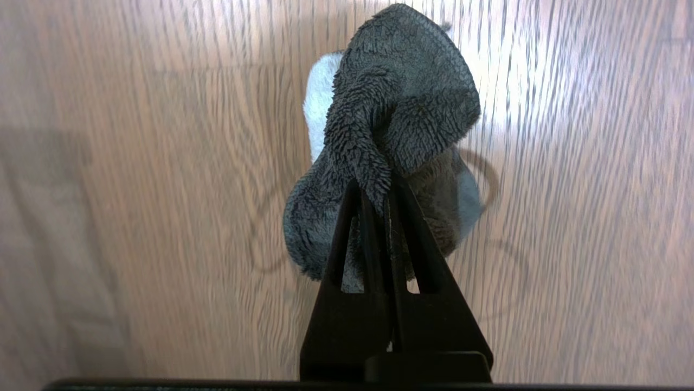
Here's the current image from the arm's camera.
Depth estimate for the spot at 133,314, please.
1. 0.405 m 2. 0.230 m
1.

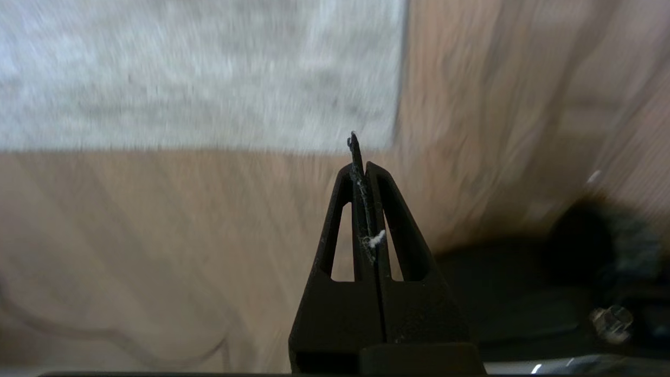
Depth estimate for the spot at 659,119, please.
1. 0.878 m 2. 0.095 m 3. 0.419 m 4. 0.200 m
3.

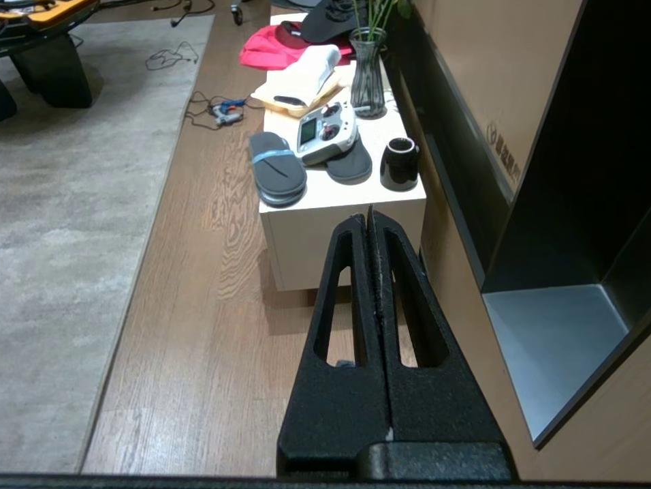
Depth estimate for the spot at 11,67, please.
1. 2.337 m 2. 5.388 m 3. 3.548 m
1.

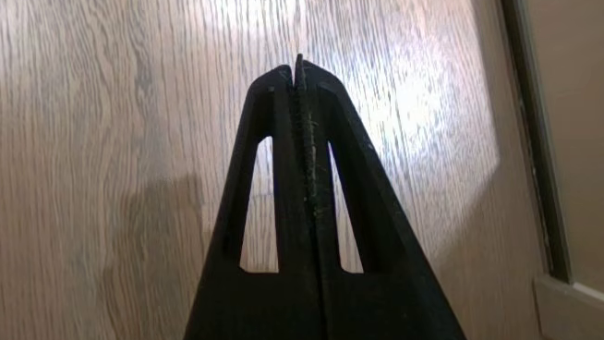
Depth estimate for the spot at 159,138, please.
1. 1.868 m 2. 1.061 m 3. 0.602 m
3.

